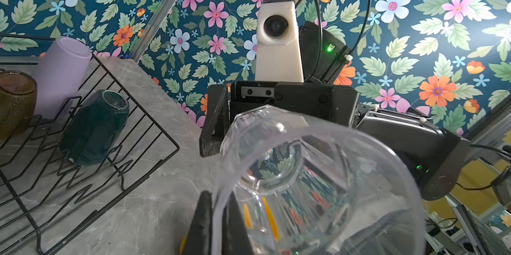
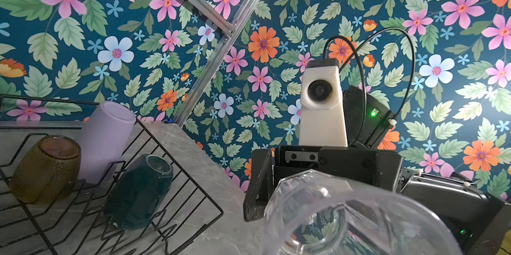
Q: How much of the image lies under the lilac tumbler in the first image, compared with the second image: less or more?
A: more
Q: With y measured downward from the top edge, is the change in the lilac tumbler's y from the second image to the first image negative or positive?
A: negative
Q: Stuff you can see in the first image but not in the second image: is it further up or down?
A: down
